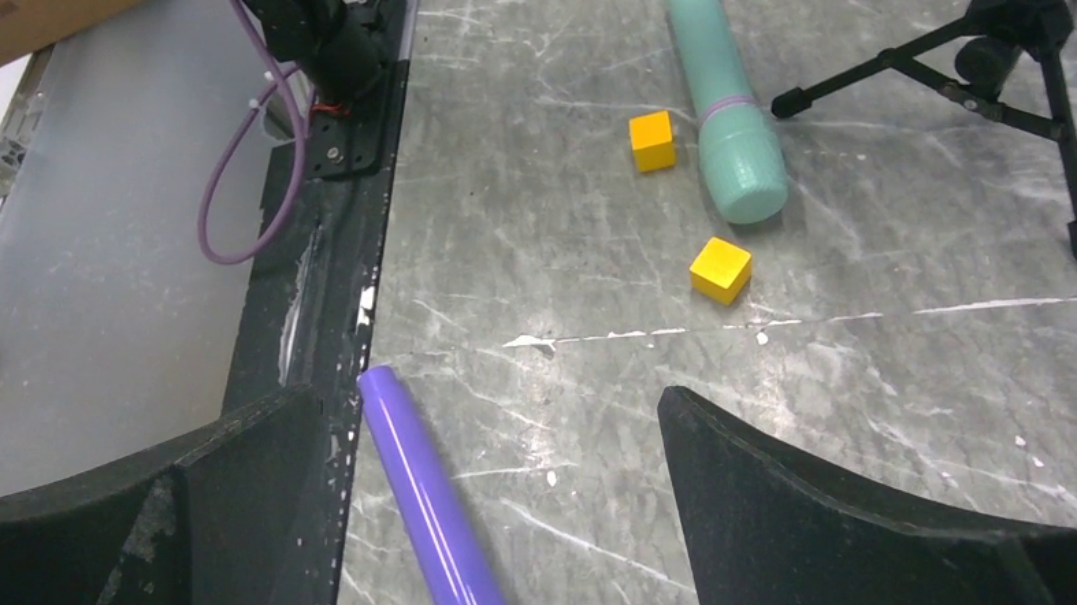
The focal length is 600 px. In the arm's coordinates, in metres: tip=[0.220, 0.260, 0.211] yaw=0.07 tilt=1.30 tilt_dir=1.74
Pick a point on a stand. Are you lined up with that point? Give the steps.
Stand: at (985, 58)
Where the gripper would land if lowered vertically: (621, 501)
Gap right in the picture ~ 0.199 m
Gap up in the picture ~ 0.186 m
Picture right, in the arm's axes = (cos(yaw), sin(yaw)) = (cos(0.07), sin(0.07)) = (0.998, 0.070)
Picture up, in the arm's axes = (-sin(yaw), cos(yaw)) = (-0.070, 0.998)
Move = gap right * picture right + gap up * picture up = 0.199 * (0.998, 0.070) + 0.186 * (-0.070, 0.998) = (0.186, 0.200) m
Goal = tip + move = (0.220, 0.260) + (0.186, 0.200) = (0.406, 0.460) m
Length of the move = sqrt(0.186**2 + 0.200**2) = 0.273 m
Lined up (within 0.02 m)? 0.273 >= 0.02, so no
